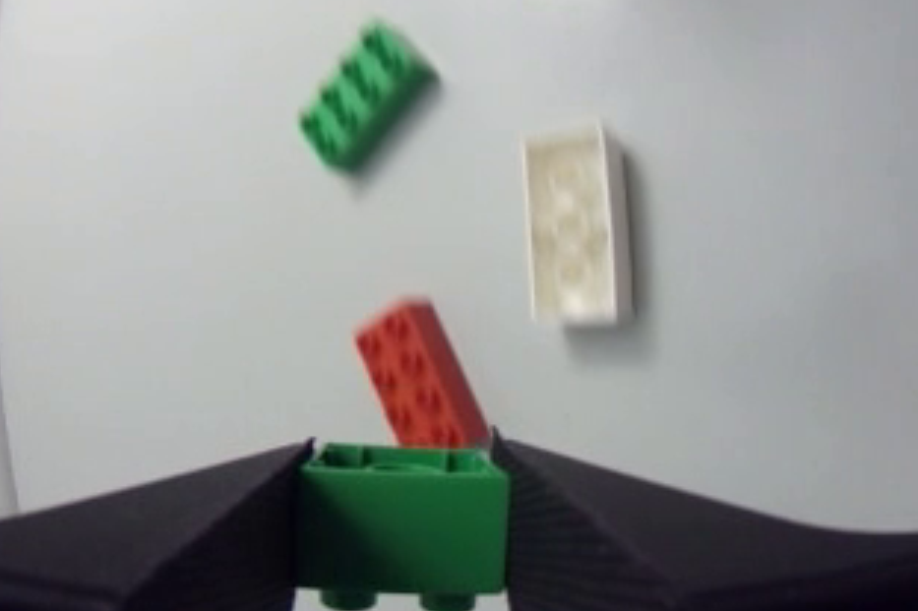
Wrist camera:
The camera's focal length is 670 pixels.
the small green square plastic brick at (385, 75) distance from lens:
27.5 centimetres
object length the small green square plastic brick at (385, 75):
6.3 centimetres
